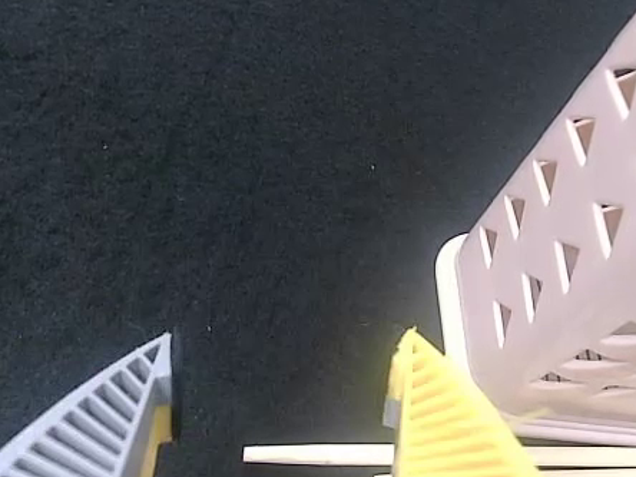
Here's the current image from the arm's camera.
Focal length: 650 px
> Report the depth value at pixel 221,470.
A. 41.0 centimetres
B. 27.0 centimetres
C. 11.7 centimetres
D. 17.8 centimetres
D.
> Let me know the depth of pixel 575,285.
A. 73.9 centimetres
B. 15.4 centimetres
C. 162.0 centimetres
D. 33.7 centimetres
B.
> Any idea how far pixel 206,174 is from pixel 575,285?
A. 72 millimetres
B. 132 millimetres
B.
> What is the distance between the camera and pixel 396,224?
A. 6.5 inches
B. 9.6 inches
B.
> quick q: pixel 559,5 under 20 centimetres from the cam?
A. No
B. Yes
A.
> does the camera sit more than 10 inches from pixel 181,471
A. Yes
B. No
B.
